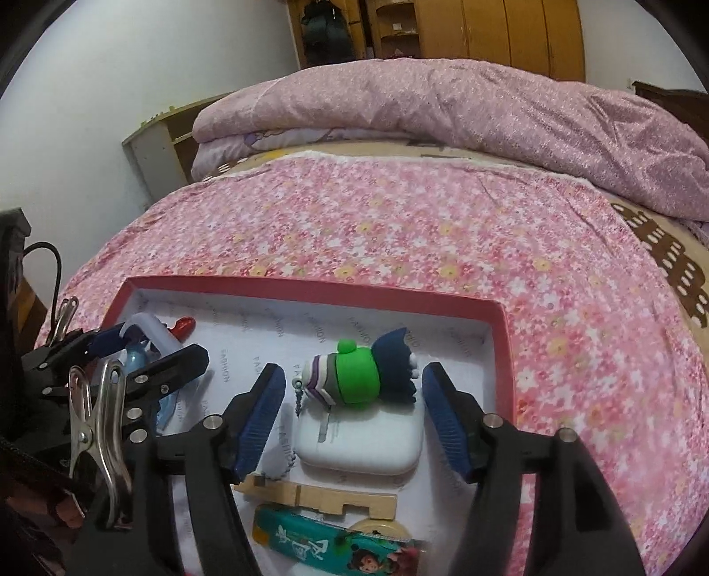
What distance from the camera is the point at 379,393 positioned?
0.099 metres

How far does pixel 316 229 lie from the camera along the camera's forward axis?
0.237 meters

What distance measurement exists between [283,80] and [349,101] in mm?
263

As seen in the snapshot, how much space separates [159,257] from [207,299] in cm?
16.6

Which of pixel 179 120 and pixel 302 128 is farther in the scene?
pixel 179 120

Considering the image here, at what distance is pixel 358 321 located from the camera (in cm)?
14.7

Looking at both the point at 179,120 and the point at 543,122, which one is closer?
the point at 543,122

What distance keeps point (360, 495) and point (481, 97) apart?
623 mm

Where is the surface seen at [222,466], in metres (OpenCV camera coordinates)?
(-0.038, 0.048, 0.060)

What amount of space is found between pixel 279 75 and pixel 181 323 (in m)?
3.061

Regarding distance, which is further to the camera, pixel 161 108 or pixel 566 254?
pixel 161 108

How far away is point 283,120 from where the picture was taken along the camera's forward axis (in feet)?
1.730

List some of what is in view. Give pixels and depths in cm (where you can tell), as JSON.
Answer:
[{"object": "red-rimmed box", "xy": [310, 286], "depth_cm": 13.9}, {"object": "wooden block", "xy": [328, 496], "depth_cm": 9.4}, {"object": "teal pack", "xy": [337, 545]}, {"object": "white earbud case", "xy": [359, 445], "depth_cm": 9.7}]

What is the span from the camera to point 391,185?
298mm

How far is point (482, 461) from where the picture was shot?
0.200 feet

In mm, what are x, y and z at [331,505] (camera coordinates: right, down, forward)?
(-10, 87, 91)

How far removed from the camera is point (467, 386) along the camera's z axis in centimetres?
12.3

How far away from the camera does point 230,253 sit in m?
0.228
